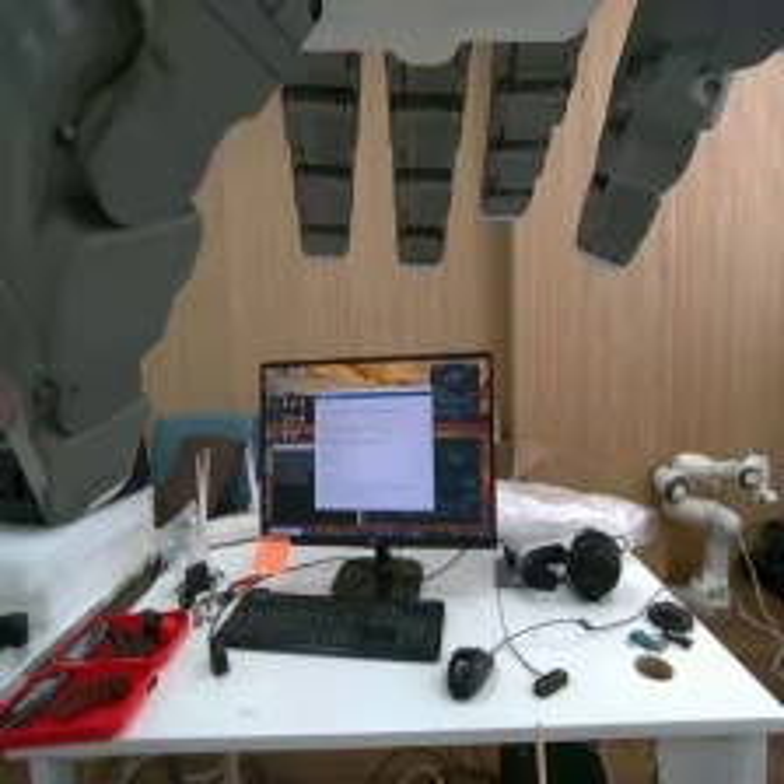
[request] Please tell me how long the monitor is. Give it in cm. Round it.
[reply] 51 cm.
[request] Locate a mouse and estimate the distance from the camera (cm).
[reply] (470, 673), 77 cm
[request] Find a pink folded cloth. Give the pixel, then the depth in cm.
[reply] I don't see the pink folded cloth anywhere in the frame.
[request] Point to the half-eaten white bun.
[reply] I don't see the half-eaten white bun anywhere in the frame.
